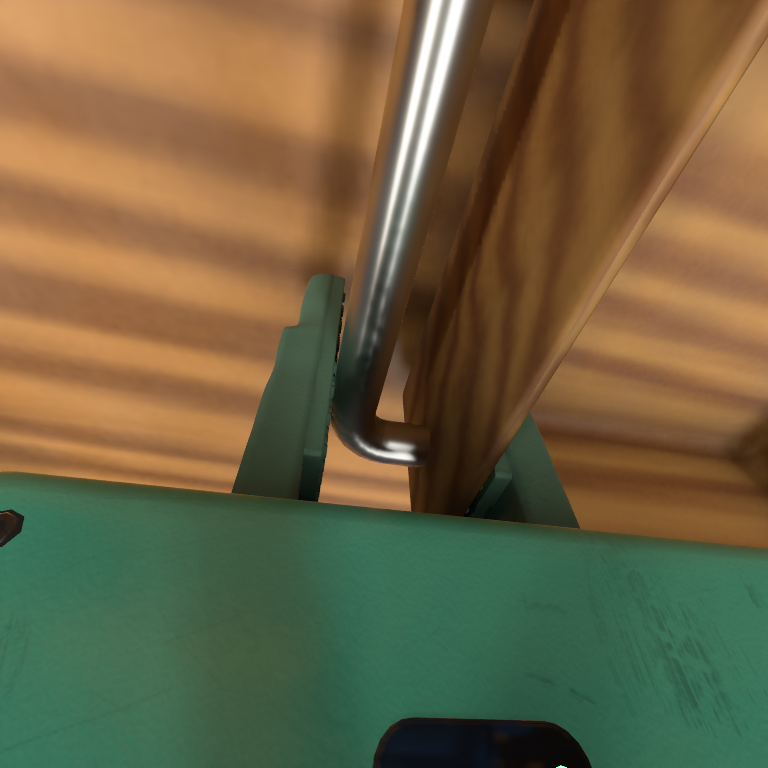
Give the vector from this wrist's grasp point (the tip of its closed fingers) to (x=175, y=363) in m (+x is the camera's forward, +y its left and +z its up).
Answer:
(0.017, 0.084, -0.023)

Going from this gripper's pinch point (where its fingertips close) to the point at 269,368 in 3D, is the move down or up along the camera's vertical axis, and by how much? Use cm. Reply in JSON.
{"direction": "down", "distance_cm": 2.5}

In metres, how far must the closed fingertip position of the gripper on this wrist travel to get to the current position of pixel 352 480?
0.108

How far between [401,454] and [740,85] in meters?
0.120

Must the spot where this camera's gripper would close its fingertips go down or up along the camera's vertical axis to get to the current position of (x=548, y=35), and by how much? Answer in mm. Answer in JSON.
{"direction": "up", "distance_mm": 33}

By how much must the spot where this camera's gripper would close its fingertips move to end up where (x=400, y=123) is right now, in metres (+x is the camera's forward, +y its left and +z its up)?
(-0.084, -0.001, 0.007)

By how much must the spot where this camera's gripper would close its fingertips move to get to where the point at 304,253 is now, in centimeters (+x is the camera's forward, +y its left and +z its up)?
(-1.2, 2.8, 1.2)

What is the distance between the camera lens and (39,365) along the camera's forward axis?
159 mm

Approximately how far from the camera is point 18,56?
0.098 m

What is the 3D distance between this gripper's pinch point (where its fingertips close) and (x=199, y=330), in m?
0.071

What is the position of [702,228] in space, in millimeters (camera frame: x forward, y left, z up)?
(117, -93, 45)

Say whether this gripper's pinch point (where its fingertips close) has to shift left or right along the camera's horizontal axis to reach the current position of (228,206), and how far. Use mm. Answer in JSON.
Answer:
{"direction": "left", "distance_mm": 49}

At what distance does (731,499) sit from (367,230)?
18.0 cm

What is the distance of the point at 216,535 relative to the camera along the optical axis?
0.043 meters

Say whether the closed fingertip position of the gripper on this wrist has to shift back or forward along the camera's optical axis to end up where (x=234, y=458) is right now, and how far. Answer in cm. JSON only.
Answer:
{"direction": "forward", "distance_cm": 5.5}

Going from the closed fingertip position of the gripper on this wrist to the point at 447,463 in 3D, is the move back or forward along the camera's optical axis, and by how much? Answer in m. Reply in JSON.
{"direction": "back", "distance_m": 0.051}

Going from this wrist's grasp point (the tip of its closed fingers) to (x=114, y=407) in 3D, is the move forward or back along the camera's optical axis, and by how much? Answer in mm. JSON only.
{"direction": "forward", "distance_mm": 32}

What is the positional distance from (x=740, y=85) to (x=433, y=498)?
12.2cm

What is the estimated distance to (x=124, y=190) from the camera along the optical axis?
0.118 m

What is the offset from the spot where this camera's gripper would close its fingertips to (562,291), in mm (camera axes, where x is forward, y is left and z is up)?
(-87, -23, -18)
